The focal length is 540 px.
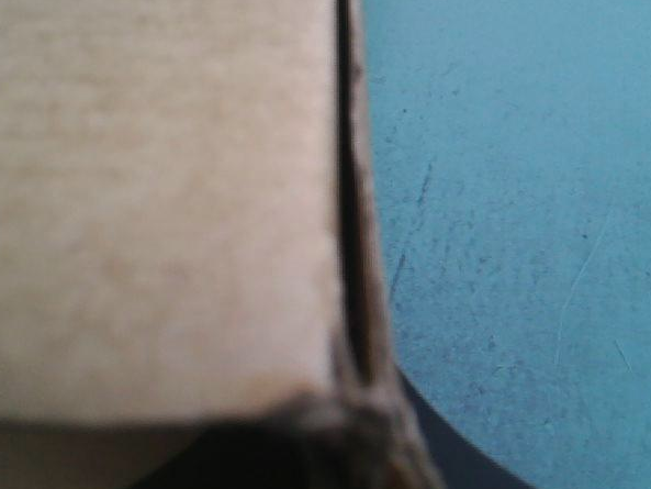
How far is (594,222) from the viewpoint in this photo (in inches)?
10.40

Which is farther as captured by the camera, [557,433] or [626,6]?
[626,6]

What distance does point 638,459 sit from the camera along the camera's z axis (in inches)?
8.61

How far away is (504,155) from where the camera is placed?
0.919 ft

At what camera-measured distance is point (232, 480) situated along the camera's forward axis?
65 mm

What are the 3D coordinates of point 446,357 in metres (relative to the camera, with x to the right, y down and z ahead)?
(0.052, 0.048, 0.236)

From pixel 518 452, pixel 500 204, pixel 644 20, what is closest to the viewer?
pixel 518 452

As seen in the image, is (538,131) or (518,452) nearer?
(518,452)

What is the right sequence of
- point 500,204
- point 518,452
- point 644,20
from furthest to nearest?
point 644,20 > point 500,204 > point 518,452

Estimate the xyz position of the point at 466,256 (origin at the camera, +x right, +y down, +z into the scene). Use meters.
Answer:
(0.066, 0.006, 0.256)

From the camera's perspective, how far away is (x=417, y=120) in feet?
0.951

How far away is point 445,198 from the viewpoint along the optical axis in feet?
0.884

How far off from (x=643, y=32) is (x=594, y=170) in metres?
0.109

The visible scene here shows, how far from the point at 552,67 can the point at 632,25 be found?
0.063m

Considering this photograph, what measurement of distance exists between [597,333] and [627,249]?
0.046 metres

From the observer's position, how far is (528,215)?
10.45 inches

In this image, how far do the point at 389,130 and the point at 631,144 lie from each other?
126 mm

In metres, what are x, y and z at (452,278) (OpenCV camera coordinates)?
(0.059, 0.016, 0.251)

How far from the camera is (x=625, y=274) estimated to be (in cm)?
25.2

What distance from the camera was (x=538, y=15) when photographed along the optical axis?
323mm

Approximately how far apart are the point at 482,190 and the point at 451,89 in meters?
0.066

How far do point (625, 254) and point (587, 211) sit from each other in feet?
0.085

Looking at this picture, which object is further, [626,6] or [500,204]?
[626,6]
